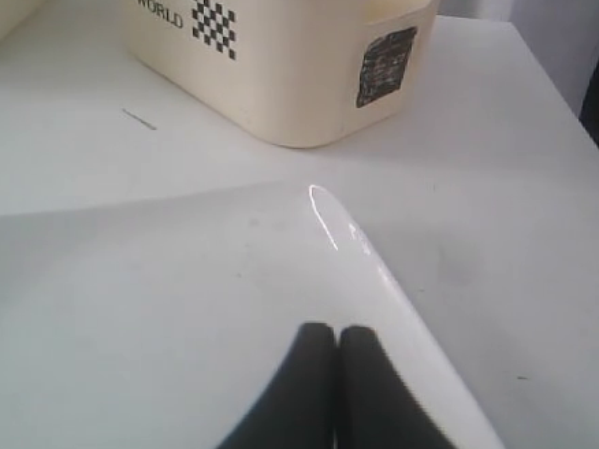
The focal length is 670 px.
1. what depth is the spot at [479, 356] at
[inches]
13.3 in
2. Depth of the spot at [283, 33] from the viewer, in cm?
40.2 cm
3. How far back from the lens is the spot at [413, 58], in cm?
48.9 cm
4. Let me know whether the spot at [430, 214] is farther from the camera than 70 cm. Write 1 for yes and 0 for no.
0
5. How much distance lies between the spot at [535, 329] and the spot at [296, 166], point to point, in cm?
19.1 cm
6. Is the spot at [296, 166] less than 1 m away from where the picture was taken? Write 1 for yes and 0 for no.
1
